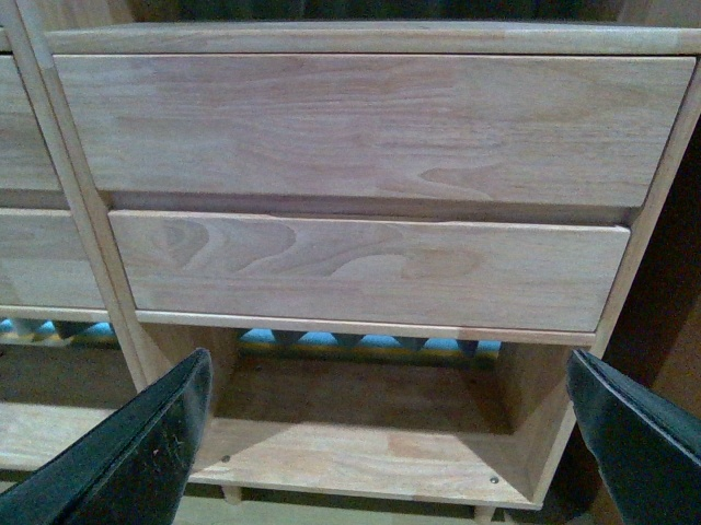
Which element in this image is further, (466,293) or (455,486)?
(455,486)

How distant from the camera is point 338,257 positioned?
467 millimetres

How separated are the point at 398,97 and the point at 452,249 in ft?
0.534

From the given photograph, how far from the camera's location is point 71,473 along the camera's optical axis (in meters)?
0.063

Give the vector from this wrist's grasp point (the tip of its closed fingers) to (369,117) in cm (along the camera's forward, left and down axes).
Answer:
(27.8, -0.8, -15.3)

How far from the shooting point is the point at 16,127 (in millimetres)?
422

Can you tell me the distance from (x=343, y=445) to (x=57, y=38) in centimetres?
73.4

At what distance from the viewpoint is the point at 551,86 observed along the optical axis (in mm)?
351

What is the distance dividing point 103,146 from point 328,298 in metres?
0.275

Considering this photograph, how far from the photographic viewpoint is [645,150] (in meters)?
0.372

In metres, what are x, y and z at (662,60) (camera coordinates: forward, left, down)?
(0.334, -0.240, -0.160)

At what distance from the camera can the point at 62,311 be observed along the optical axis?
552mm

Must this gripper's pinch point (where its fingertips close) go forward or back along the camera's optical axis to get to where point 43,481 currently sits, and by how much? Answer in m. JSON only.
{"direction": "back", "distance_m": 0.038}

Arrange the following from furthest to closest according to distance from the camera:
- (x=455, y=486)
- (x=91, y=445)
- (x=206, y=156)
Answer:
(x=455, y=486) → (x=206, y=156) → (x=91, y=445)

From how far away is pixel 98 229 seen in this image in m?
0.475

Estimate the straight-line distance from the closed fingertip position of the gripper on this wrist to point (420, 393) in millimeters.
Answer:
879

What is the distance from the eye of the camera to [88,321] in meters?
0.559

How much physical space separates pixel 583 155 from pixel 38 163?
0.526m

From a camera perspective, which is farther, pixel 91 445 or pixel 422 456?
pixel 422 456

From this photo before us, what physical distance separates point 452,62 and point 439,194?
11.5 cm

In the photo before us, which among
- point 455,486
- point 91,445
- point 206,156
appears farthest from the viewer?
point 455,486

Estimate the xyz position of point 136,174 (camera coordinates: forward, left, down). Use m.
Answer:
(0.434, 0.215, -0.094)

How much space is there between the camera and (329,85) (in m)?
0.367

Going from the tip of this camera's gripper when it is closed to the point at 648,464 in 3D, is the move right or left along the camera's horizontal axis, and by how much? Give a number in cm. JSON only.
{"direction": "right", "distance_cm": 4.5}

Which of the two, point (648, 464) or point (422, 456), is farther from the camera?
point (422, 456)

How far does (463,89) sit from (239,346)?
838 mm

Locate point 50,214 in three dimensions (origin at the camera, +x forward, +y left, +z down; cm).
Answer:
(47.5, 33.0, -5.8)
